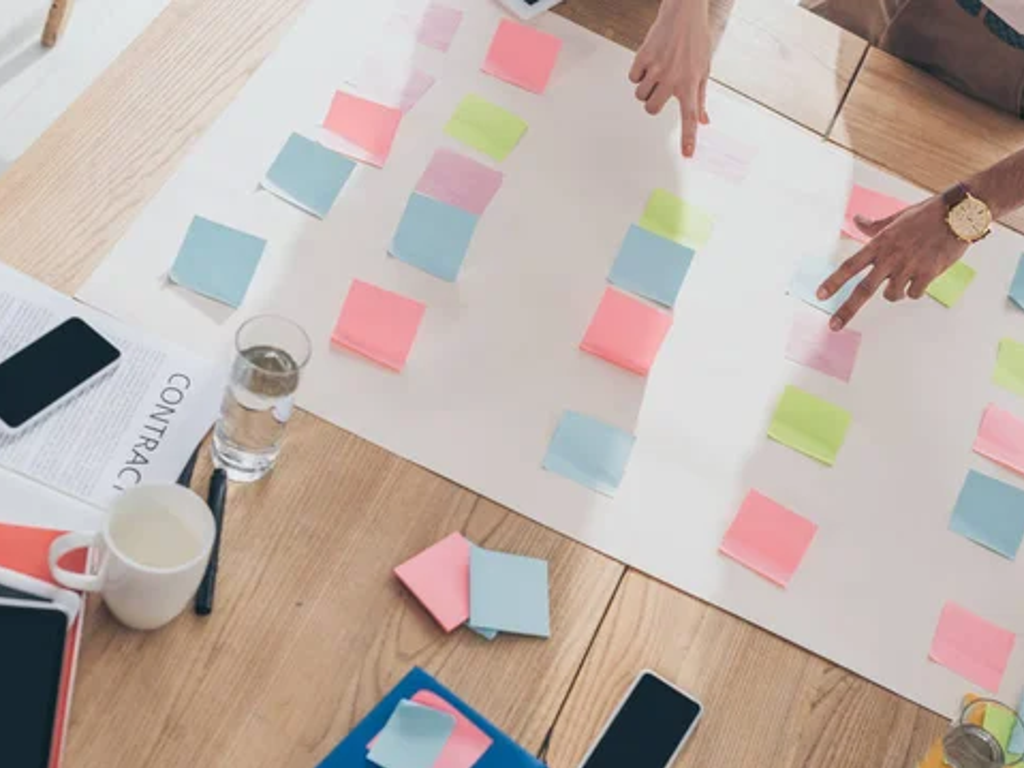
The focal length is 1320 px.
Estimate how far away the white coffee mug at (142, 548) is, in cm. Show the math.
Endpoints: (47, 555), (211, 554)
Real span: about 13.3 cm
Apparent span = sqrt((211 - 47)^2 + (555 - 554)^2) = 164 px
Distance = focal length * real span / apparent span = 1320 * 13.3 / 164 = 107.0 cm
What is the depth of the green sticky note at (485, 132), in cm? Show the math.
Endpoints: (454, 110), (518, 143)
Real span: about 8.4 cm
Apparent span = sqrt((518 - 454)^2 + (143 - 110)^2) = 72 px
Distance = focal length * real span / apparent span = 1320 * 8.4 / 72 = 154.0 cm
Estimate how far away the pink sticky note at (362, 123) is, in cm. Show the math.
Endpoints: (325, 115), (394, 139)
Real span: about 8.1 cm
Apparent span = sqrt((394 - 325)^2 + (139 - 115)^2) = 73 px
Distance = focal length * real span / apparent span = 1320 * 8.1 / 73 = 146.5 cm
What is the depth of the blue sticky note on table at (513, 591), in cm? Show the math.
Endpoints: (508, 552), (508, 633)
Real span: about 7.5 cm
Apparent span = 633 - 552 = 81 px
Distance = focal length * real span / apparent span = 1320 * 7.5 / 81 = 122.2 cm
